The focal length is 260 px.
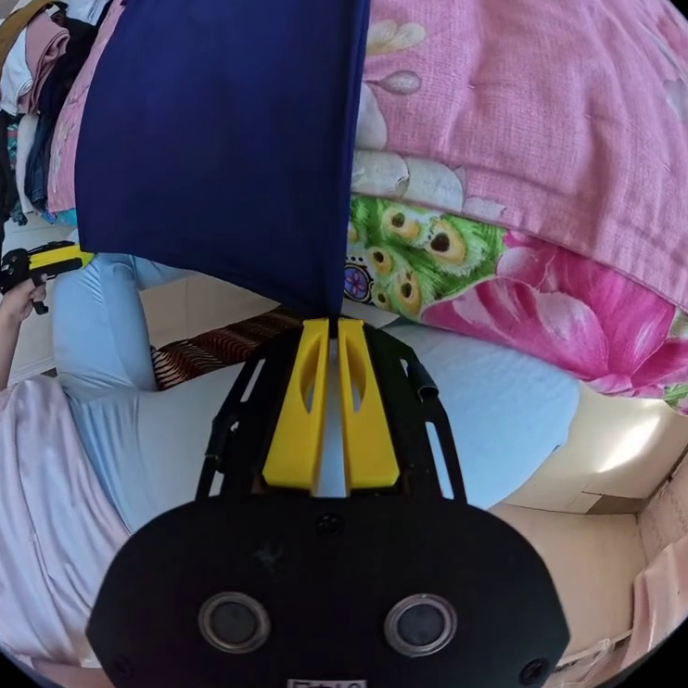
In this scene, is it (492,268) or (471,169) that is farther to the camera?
(492,268)

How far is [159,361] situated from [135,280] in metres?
0.215

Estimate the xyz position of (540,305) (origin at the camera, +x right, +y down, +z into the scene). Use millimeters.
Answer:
(98, -17, 108)

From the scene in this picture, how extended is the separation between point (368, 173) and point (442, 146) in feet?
0.129

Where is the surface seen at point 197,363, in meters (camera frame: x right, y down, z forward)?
(-0.233, 0.034, 0.377)

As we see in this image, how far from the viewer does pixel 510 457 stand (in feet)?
0.399

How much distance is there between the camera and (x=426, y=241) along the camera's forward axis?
0.403 feet

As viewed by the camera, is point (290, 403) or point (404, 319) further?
point (404, 319)

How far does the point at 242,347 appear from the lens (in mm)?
440

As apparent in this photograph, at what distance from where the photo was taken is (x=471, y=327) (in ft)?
0.441

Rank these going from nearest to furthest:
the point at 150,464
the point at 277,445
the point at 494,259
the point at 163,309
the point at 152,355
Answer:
the point at 277,445 → the point at 494,259 → the point at 150,464 → the point at 152,355 → the point at 163,309

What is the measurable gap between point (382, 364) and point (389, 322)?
91 millimetres

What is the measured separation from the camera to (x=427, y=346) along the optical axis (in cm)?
14.6

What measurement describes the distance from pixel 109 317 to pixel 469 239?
18.24 inches

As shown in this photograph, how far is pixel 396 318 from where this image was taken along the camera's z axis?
0.575 ft

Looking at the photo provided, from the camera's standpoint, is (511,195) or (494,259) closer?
(511,195)

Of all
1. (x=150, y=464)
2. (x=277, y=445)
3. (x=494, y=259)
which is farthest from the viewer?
(x=150, y=464)

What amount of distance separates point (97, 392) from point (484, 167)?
1.326 feet

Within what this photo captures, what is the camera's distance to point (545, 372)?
4.74 inches

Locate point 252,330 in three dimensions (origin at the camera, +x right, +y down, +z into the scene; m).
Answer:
(-0.184, -0.025, 0.505)

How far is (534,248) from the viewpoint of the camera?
103mm

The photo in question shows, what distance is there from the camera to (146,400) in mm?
229

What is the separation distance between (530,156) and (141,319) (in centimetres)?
51.7
